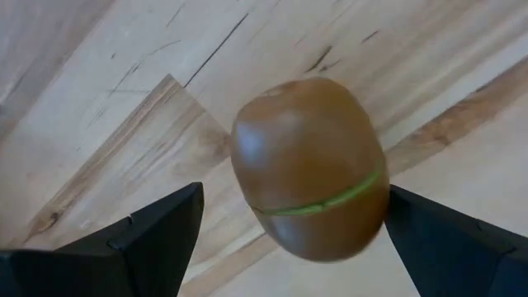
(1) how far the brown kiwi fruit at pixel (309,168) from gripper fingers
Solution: 0.030m, roughly.
